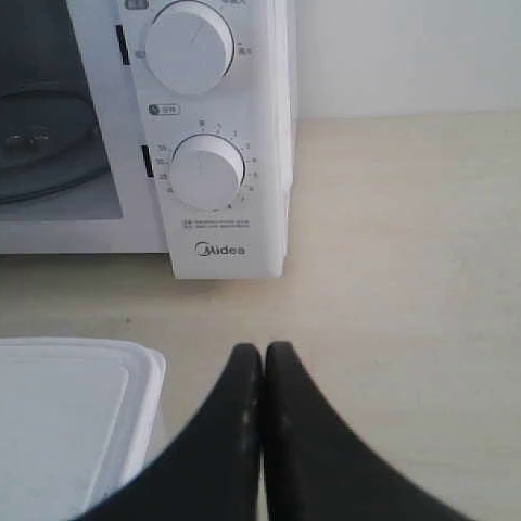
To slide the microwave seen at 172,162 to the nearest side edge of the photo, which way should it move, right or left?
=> left
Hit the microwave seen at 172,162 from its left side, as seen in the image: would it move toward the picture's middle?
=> yes
